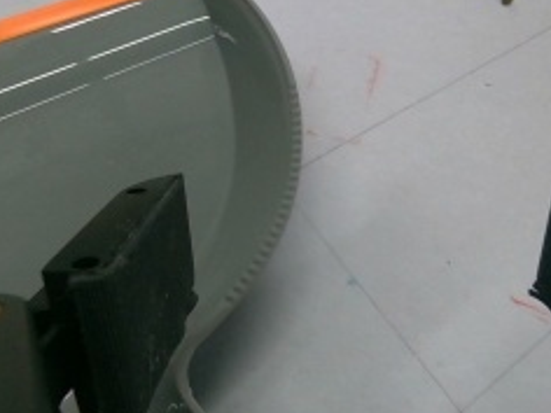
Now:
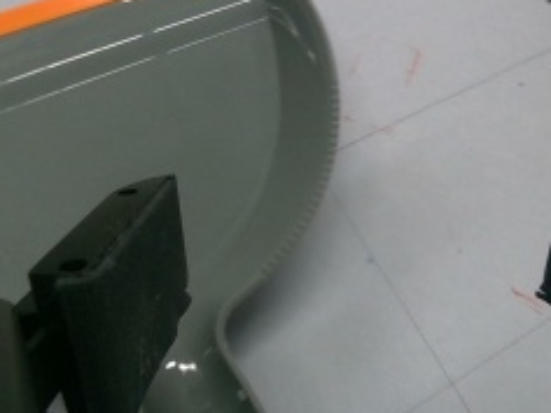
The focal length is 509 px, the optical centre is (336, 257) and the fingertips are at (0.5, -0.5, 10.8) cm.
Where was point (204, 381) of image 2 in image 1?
out of view
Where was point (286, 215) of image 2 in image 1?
[251, 240]
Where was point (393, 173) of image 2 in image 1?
[365, 186]
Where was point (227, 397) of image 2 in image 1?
out of view
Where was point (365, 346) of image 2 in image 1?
[356, 380]
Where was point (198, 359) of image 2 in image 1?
out of view
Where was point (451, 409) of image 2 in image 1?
out of view
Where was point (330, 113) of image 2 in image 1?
[290, 126]
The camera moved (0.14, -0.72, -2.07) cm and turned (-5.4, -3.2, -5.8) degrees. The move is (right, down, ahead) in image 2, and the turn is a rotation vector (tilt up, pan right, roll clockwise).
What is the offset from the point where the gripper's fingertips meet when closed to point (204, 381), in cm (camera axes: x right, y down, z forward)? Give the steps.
Same point in image 1: out of view, so can't triangulate
Depth by eye ≈ 14.9 cm
Right of the camera = (x - centre x) * depth / focal length = (204 - 336) * 14.9 / 509 = -3.9 cm
Down from the camera = (y - centre y) * depth / focal length = (381 - 257) * 14.9 / 509 = 3.6 cm
Offset = (right, down, depth) - fingertips = (-3.9, 3.6, 14.9) - (0.5, -0.5, 10.8) = (-4.4, 4.1, 4.1) cm
Is that point where the fingertips would close? no
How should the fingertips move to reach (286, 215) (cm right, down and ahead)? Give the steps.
Same point in image 1: (251, 240)
Lens distortion: small
Corrected for the turn = (251, 240) rotated by (5.4, 3.2, 5.8) degrees = (284, 185)
Disparity in y = 185 - 215 = -30 px
Pixels from centre = 185 - 257 = -72 px
Depth = (focal length * move down - pixels from centre * move ahead) / disparity = (509 * (-0.72) - (-72) * (-2.07)) / (-30) = (-366.48 - 149.04) / (-30) = -515.52 / (-30) = 17.2 cm
Right of the camera = (x - centre x) * depth / focal length = (286 - 336) * 17.2 / 509 = -1.7 cm
Down from the camera = (y - centre y) * depth / focal length = (215 - 257) * 17.2 / 509 = -1.4 cm
Offset = (right, down, depth) - fingertips = (-1.7, -1.4, 17.2) - (0.5, -0.5, 10.8) = (-2.2, -0.9, 6.4) cm
Is that point where the fingertips would close? no
